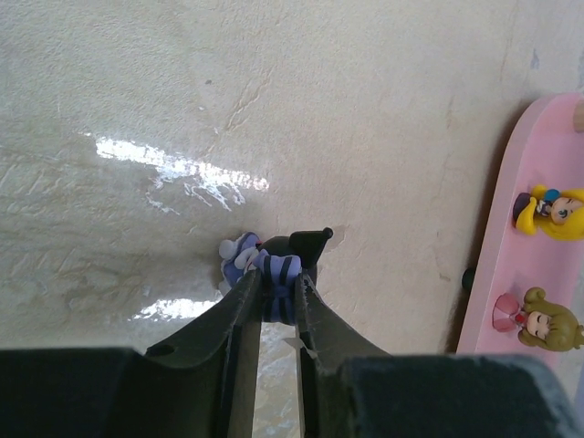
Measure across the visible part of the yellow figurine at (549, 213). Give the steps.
Physical size ≈ 3.6 cm
Edges: (547, 234), (552, 189)
Size in pixels = √((552 - 547)² + (234 - 189)²) = 45 px
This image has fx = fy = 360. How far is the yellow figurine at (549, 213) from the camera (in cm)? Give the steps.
Depth = focal length · physical size / size in pixels = 360 · 3.6 / 45 = 28.8 cm
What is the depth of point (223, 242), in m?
0.178
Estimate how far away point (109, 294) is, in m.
0.155
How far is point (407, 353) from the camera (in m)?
0.280
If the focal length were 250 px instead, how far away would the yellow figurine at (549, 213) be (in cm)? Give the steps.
Depth = focal length · physical size / size in pixels = 250 · 3.6 / 45 = 20.0 cm
